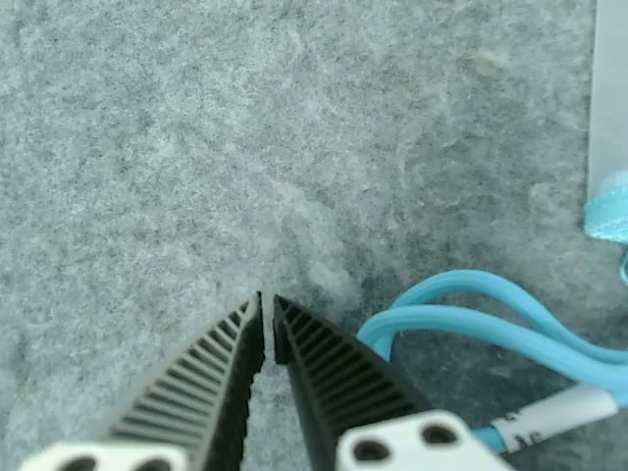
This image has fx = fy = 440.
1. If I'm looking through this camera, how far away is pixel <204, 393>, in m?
0.086 m
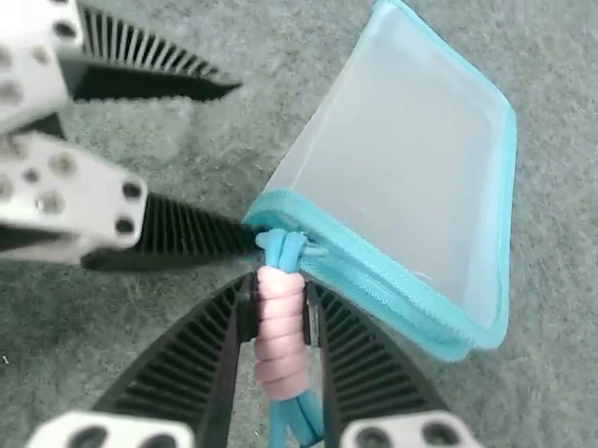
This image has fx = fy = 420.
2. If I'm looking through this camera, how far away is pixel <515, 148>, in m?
0.303 m
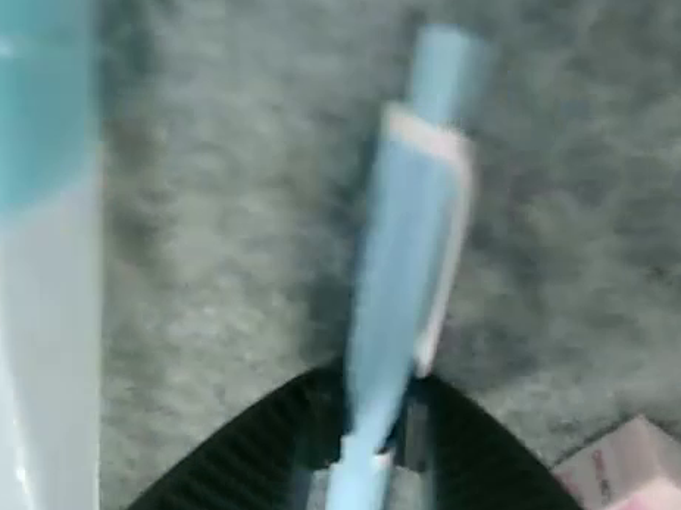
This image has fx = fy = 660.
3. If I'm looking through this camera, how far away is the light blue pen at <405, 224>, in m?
0.100 m
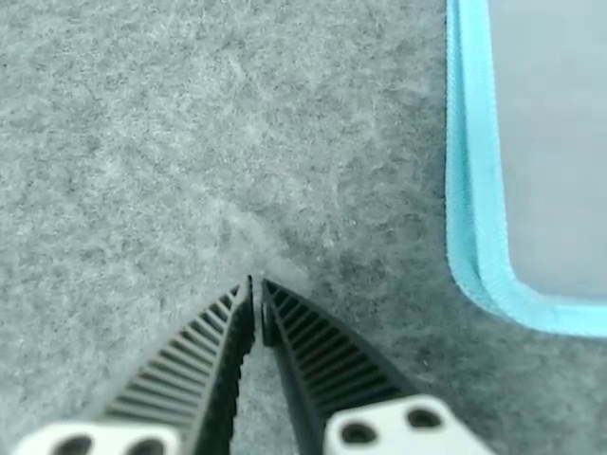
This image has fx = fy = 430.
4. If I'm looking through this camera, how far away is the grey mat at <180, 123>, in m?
0.181 m
